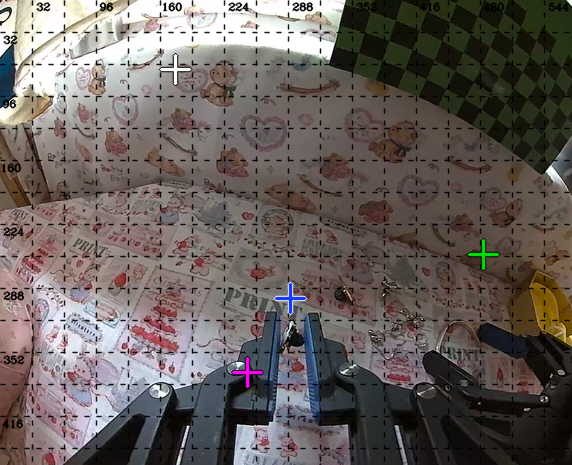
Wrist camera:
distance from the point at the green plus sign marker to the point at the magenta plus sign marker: 26.3cm
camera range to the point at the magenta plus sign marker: 7.3cm
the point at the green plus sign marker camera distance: 20.9cm
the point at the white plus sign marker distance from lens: 14.8cm
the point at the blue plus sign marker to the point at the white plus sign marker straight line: 19.2cm
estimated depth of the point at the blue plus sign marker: 17.4cm
